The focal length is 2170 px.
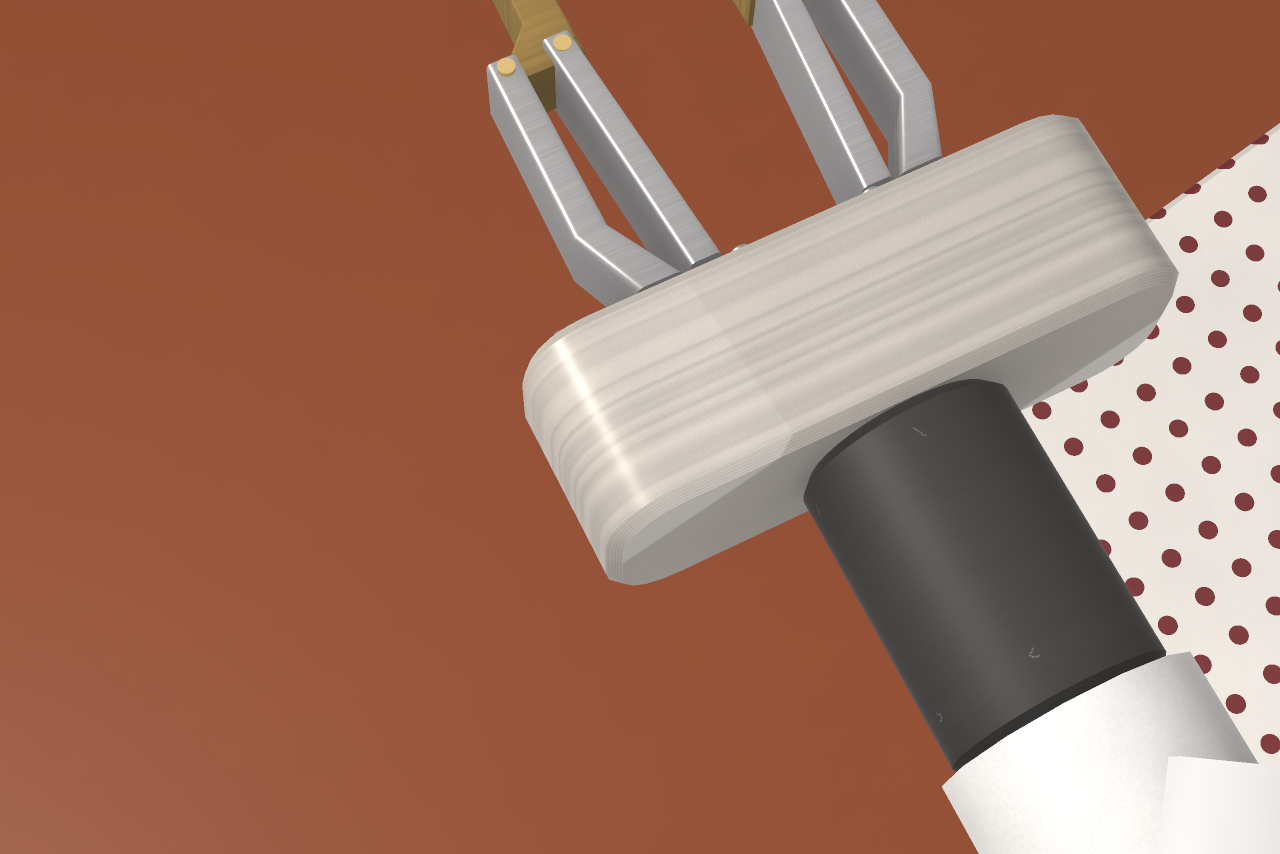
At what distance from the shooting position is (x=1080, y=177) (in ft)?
1.638

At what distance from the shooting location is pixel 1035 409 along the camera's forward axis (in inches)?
25.06

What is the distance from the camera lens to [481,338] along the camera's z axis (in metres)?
1.661

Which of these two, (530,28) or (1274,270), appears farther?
(1274,270)

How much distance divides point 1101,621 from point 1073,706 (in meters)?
0.023

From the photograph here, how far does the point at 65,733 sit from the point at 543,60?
1.135 meters

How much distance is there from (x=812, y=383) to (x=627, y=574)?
0.063 m

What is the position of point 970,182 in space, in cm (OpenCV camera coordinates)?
(7.6, -5.6, 49.8)

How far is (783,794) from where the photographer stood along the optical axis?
5.050ft

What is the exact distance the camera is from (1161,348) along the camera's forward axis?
25.35 inches

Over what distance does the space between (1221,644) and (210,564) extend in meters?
1.095

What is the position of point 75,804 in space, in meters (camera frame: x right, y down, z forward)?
(-0.398, 0.266, 1.532)

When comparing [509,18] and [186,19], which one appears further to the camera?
[186,19]

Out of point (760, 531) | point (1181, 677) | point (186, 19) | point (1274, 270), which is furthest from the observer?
point (186, 19)

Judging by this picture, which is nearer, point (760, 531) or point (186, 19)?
point (760, 531)

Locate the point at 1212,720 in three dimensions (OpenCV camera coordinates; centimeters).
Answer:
(12.0, 6.2, 45.6)

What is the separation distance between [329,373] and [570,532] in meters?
0.223

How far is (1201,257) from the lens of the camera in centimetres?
65.4

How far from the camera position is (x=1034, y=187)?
0.497m

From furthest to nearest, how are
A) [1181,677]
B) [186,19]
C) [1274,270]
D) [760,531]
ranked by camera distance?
[186,19]
[1274,270]
[760,531]
[1181,677]

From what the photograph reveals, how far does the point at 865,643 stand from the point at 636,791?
19.9cm

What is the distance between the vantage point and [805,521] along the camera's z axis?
1612mm

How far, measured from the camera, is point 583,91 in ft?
1.710
